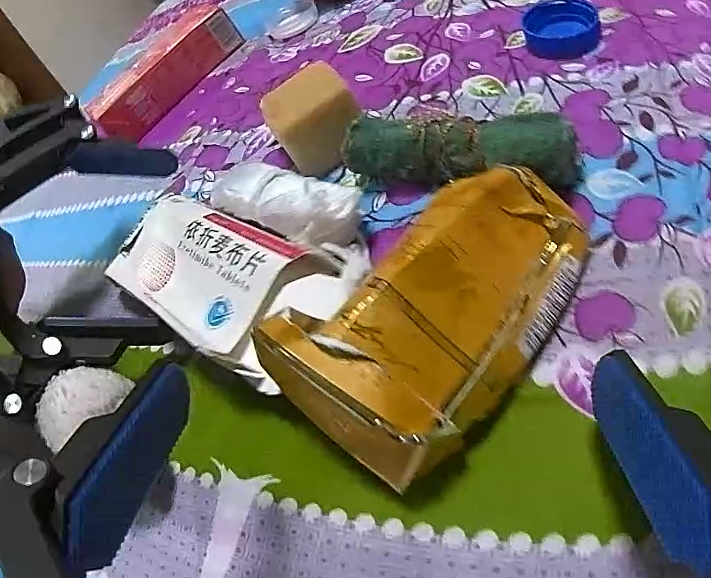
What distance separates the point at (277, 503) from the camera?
approx. 6.0 in

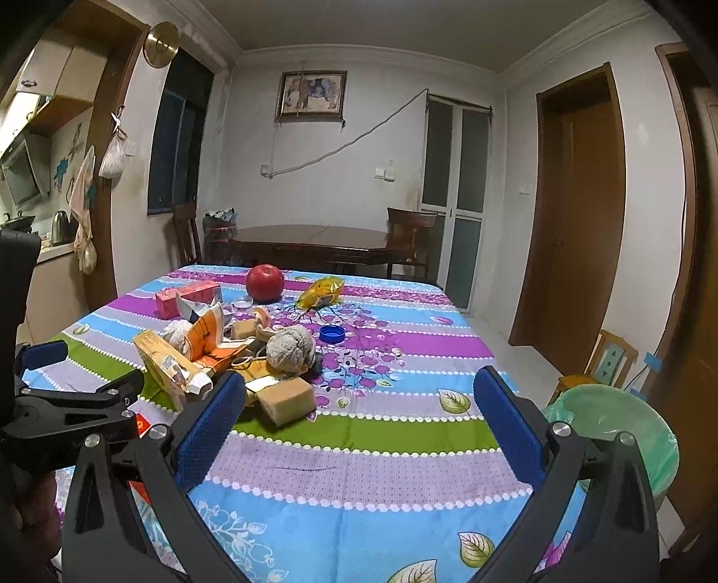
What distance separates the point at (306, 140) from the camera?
approx. 79.8 in

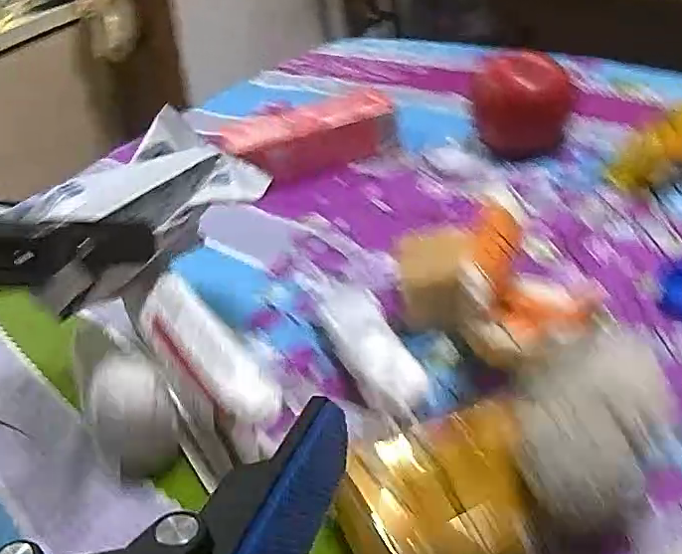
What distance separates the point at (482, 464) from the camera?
approx. 7.6 in

